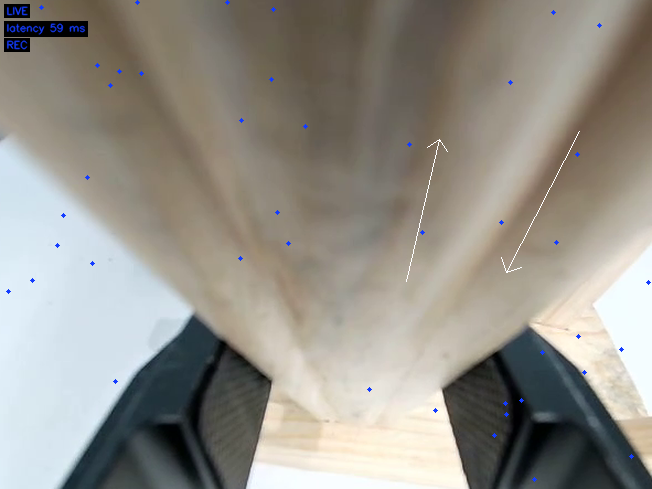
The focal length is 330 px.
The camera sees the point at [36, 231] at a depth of 10 in.
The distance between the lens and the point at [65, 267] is 9 in.
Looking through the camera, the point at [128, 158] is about 2 in away.
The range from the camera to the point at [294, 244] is 2 in.
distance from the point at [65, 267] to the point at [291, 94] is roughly 10 in
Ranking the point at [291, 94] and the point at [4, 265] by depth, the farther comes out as the point at [4, 265].
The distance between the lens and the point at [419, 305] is 2 in.
